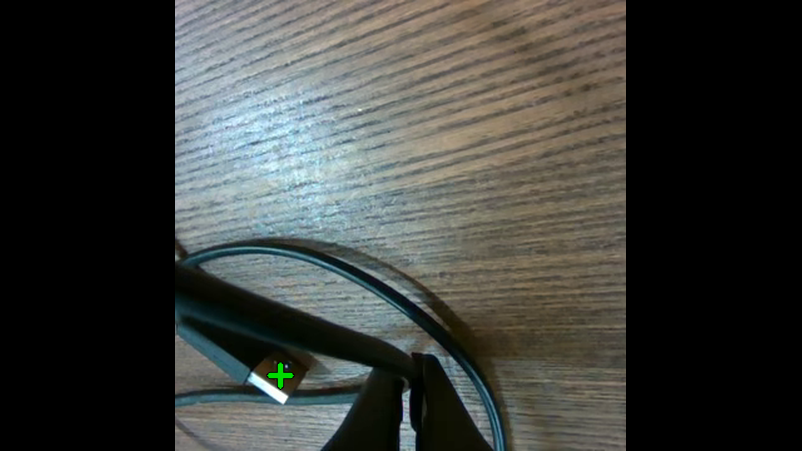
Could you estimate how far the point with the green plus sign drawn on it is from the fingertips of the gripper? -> roughly 1.6 inches
